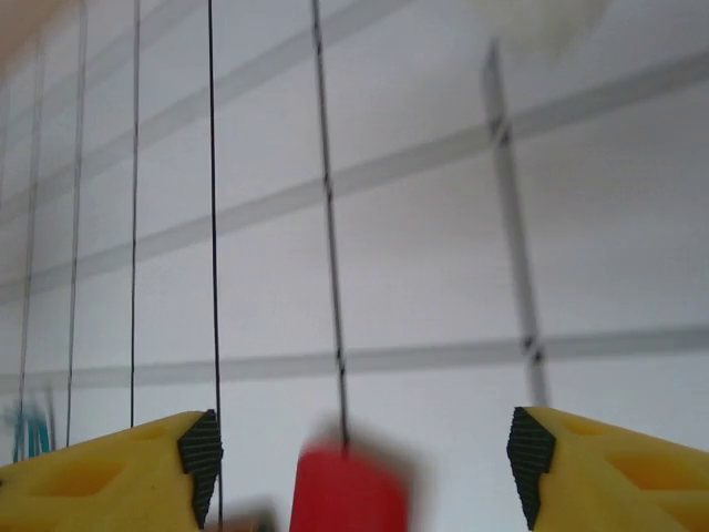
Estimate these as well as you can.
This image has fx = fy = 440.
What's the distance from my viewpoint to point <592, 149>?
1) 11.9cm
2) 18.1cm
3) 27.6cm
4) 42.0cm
2)
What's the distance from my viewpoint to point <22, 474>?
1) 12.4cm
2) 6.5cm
2)
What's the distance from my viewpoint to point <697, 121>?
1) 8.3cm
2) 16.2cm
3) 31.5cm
2)
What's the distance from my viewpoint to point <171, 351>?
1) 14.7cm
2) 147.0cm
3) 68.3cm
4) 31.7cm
4)
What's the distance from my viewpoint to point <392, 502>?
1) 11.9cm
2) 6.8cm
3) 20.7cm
3)
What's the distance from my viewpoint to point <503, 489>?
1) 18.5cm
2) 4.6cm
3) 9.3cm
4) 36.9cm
1)
